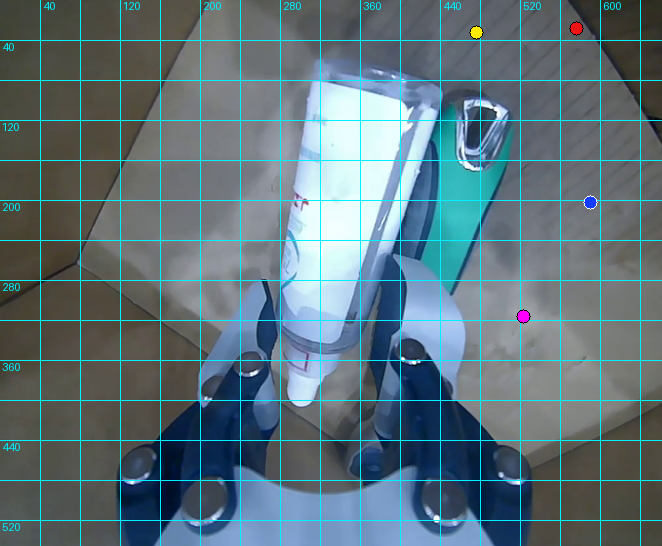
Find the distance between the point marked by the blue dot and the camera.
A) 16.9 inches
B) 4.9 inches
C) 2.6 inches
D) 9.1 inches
B)
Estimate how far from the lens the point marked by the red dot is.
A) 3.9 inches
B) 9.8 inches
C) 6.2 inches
A)
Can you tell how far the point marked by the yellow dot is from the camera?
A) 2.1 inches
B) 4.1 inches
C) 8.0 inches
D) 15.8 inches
B)
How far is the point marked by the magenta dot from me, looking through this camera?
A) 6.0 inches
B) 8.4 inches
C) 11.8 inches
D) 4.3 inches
A)
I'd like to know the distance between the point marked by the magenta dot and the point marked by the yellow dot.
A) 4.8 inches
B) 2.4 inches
A)
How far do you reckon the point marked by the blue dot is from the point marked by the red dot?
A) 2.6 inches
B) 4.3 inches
A)
